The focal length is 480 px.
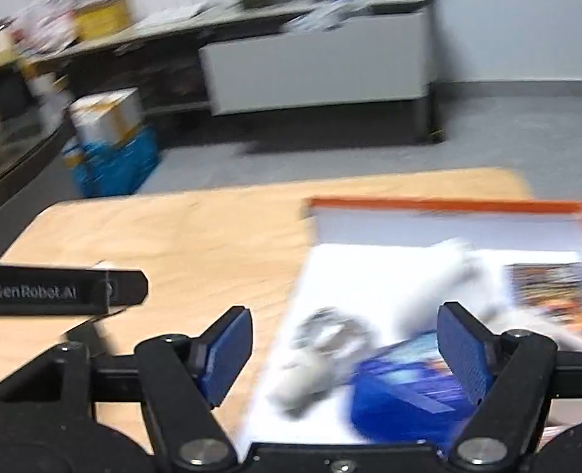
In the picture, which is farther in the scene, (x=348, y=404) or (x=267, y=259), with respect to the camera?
(x=267, y=259)

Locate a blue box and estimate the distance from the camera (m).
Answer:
(404, 397), 0.211 m

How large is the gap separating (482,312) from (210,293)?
219 mm

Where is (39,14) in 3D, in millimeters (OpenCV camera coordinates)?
(-936, -771, 1403)

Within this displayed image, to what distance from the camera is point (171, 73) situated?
1.49 metres

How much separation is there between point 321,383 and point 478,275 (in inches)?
4.52

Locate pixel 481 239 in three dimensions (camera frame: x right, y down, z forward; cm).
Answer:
(15.2, 0.4, 35.9)

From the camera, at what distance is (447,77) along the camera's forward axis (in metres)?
1.64

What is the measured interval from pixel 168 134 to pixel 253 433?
1644 millimetres

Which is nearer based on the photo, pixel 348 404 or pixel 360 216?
pixel 348 404

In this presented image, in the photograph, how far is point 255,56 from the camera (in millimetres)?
1244

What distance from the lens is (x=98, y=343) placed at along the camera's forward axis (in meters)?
0.33

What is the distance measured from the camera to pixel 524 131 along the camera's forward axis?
1376 millimetres

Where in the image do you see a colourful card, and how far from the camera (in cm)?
(551, 285), 29.1 cm

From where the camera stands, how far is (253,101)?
132.6cm

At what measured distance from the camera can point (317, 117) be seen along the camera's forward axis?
1691 millimetres

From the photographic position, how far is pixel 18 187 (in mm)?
574

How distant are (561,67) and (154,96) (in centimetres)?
150.2

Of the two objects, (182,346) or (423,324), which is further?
(423,324)
